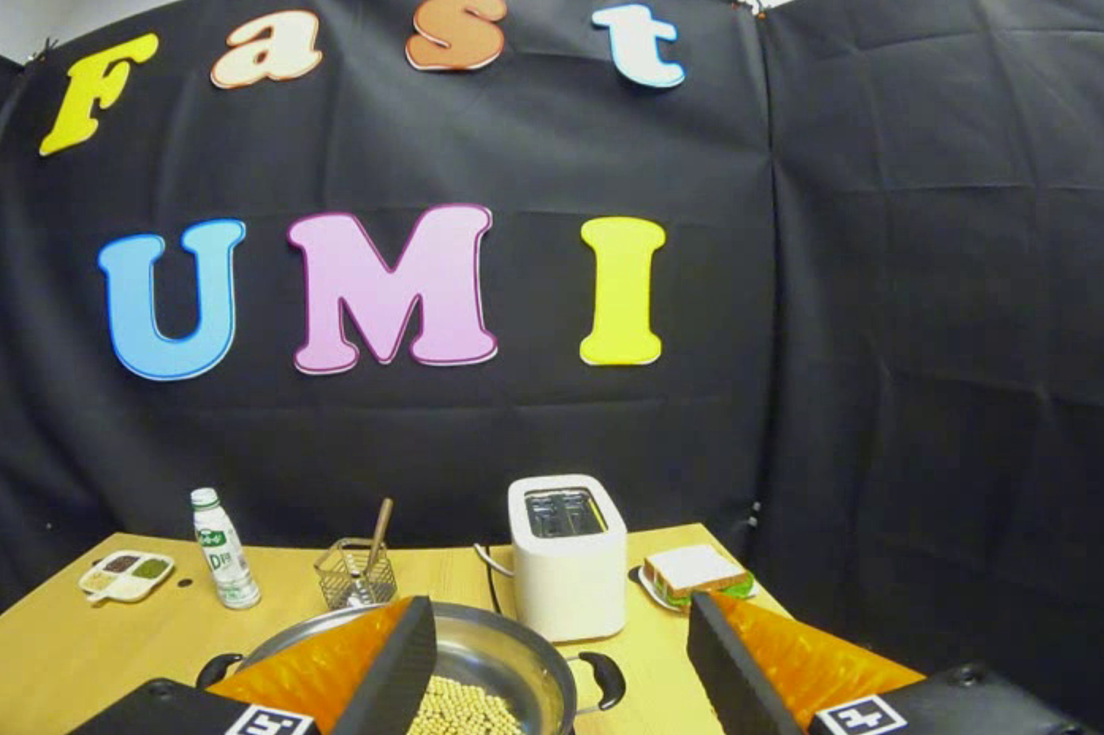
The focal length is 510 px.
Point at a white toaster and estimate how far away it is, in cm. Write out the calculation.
Pixel: (567, 555)
Edge pixels: (515, 563), (626, 553)
Size in pixels = sqrt((626 - 515)**2 + (563 - 553)**2) = 111 px
Physical size ~ 12.1 cm
Depth = focal length * physical size / size in pixels = 510 * 12.1 / 111 = 55.6 cm
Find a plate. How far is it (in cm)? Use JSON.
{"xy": [654, 593], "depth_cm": 61.3}
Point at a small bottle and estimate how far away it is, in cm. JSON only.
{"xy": [225, 550], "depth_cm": 54.8}
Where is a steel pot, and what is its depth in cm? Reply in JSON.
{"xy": [468, 716], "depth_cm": 34.5}
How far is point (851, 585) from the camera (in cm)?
86.2
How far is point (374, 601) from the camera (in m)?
0.572
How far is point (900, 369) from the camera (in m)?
0.796
